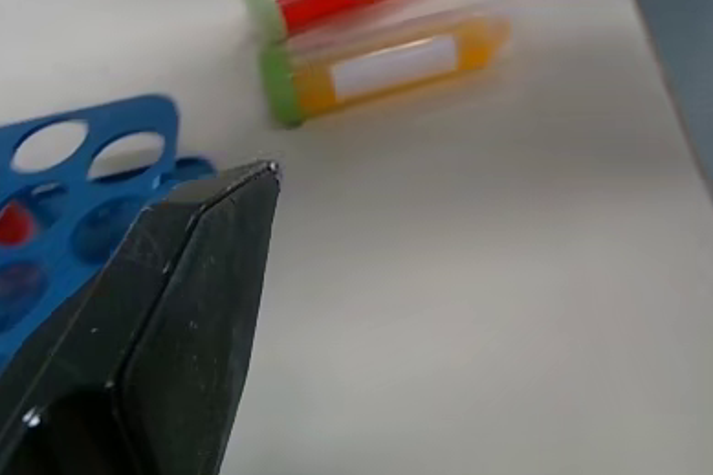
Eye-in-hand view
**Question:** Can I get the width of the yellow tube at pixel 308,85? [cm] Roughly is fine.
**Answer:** About 3 cm.

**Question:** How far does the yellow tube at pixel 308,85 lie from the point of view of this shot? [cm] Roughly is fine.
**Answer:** Its depth is about 31 cm.

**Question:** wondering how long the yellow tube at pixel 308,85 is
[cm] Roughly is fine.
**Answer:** About 10 cm.

